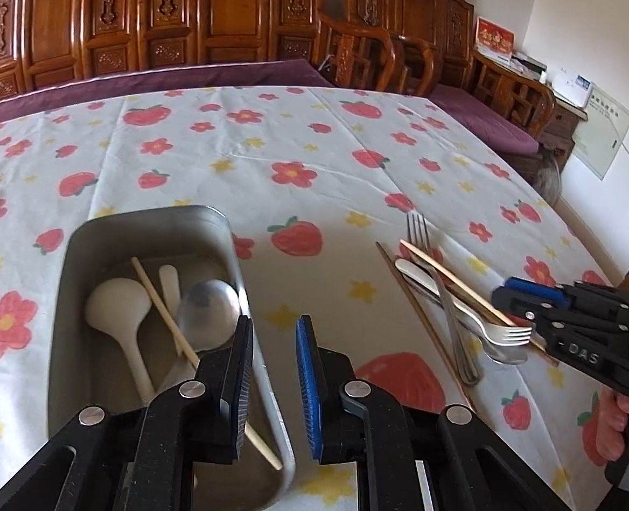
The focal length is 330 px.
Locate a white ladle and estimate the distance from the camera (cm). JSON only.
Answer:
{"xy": [119, 308], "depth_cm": 20.0}

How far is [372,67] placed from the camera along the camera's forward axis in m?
0.824

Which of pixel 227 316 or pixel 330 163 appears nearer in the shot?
pixel 227 316

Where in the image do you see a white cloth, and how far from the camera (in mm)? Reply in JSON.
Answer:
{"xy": [275, 158], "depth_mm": 408}

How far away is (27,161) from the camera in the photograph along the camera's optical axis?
0.329 m

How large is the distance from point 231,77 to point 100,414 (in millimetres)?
1074

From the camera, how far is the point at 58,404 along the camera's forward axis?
0.416 ft

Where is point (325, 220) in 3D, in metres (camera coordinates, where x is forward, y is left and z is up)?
(0.339, -0.012, 0.036)

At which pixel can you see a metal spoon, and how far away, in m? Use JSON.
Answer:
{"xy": [208, 314], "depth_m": 0.215}

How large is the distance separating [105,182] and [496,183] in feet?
1.878

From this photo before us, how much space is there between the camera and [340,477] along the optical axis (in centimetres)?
17.6

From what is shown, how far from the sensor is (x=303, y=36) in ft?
3.569

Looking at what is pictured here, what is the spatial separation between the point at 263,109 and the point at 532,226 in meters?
0.471

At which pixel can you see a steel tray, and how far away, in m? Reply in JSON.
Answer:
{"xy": [81, 254], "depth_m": 0.202}

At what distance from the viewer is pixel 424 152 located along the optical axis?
500 millimetres

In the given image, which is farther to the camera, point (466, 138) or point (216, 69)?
point (216, 69)

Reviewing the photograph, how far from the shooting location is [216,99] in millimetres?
519

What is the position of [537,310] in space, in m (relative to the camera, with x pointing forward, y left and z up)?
(0.187, -0.154, -0.038)

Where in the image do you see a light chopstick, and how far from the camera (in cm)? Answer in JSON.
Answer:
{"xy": [163, 308], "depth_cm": 21.7}

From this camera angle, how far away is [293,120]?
495 mm

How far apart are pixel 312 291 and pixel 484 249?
0.224 m
